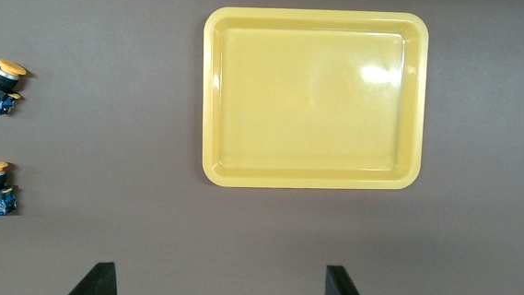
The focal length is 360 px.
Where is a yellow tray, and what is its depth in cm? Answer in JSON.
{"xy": [316, 13], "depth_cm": 52.2}
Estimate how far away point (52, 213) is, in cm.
56.9
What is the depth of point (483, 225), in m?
0.58
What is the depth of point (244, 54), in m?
0.55
